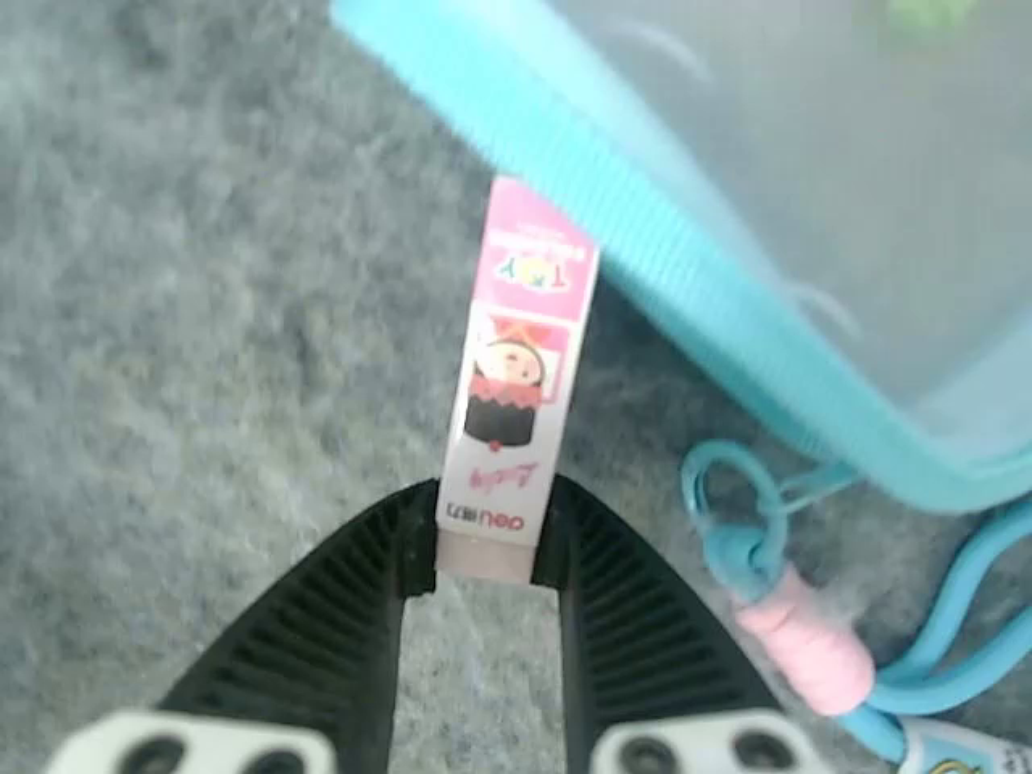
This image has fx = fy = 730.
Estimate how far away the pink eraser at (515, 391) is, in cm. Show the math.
Actual size ≈ 5.9 cm
Opposite edges: (483, 576), (548, 205)
Size in the image = √((548 − 483)² + (576 − 205)²) = 377 px
Depth = focal length × actual size / size in the image = 730 × 5.9 / 377 = 11.4 cm
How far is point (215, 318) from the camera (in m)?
0.130
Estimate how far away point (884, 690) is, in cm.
14.3
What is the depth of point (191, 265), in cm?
12.8
